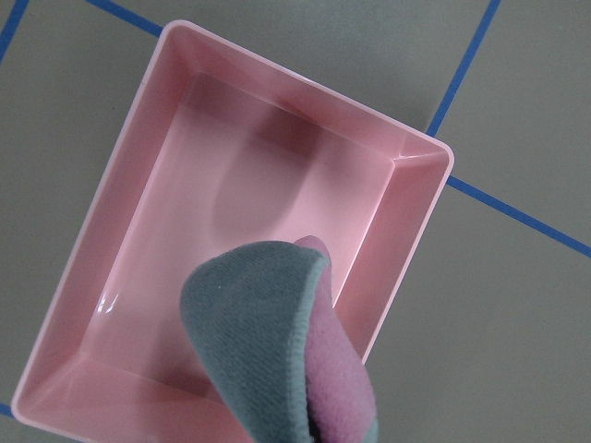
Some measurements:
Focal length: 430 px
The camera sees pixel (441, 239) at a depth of 45.6 cm.
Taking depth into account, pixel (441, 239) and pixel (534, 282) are 12.1 cm apart.
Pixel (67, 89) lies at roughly 39.8 cm from the camera.
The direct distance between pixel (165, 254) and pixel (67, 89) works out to 17.8 cm.
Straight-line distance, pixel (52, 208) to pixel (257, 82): 22.9 cm.
